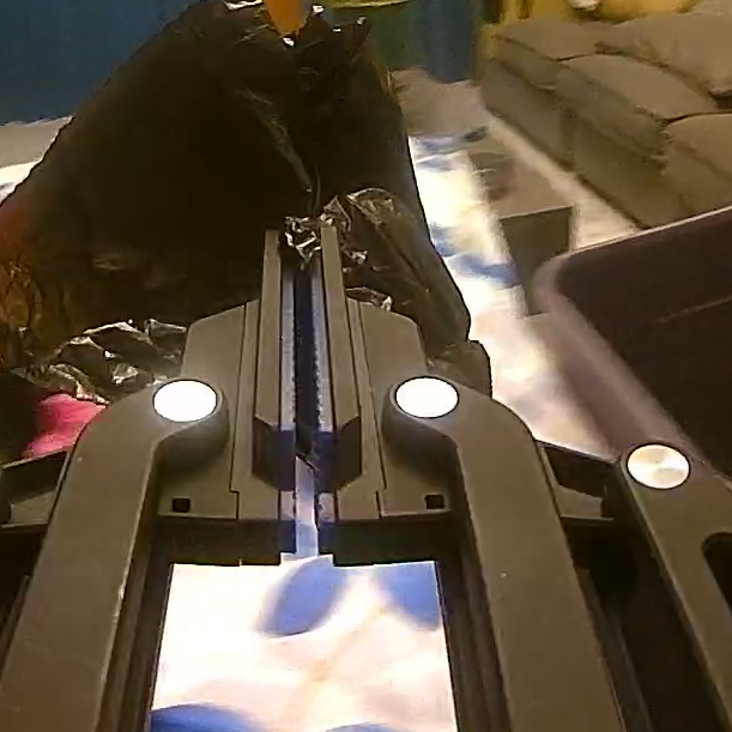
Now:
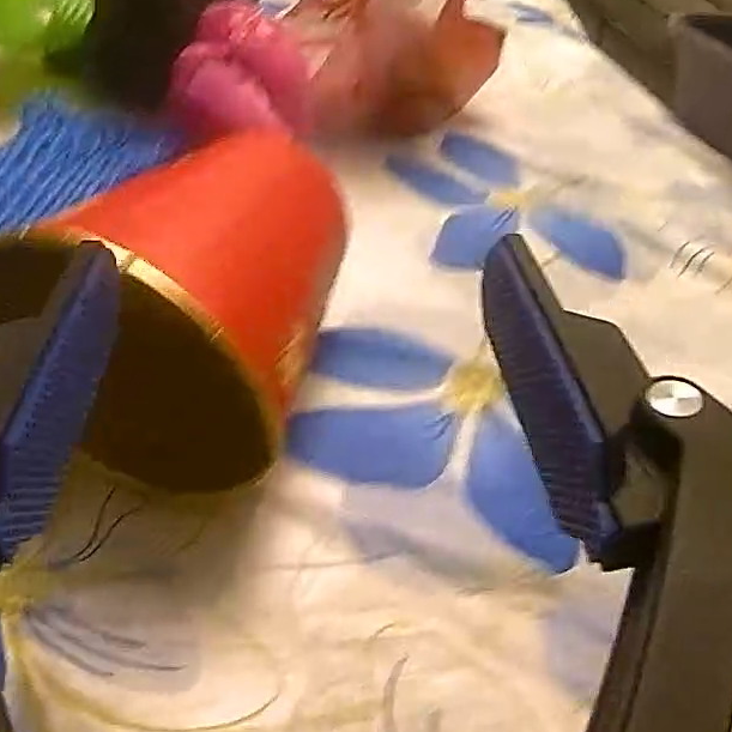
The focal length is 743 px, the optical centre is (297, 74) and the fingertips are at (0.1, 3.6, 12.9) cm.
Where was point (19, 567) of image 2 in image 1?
out of view
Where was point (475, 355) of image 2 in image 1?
[288, 729]
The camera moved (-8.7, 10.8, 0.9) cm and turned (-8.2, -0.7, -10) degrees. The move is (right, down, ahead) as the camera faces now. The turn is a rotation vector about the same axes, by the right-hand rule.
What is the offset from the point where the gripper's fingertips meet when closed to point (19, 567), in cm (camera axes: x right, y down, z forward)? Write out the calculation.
In image 1: out of view, so can't triangulate
Depth by eye ≈ 11.8 cm
Right of the camera ≈ -5.6 cm
Down from the camera ≈ 10.0 cm
Offset = (right, down, depth) − fingertips = (-5.6, 10.0, 11.8) − (0.1, 3.6, 12.9) = (-5.7, 6.4, -1.1) cm
Is that point where the fingertips would close? no
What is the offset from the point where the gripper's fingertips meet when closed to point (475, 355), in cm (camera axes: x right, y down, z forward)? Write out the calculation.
In image 1: (288, 729)
Lens distortion: too large to triangulate
Depth by eye ≈ 19.6 cm
Right of the camera ≈ 5.0 cm
Down from the camera ≈ 8.0 cm
Offset = (right, down, depth) − fingertips = (5.0, 8.0, 19.6) − (0.1, 3.6, 12.9) = (4.9, 4.4, 6.7) cm
Is that point where the fingertips would close? no
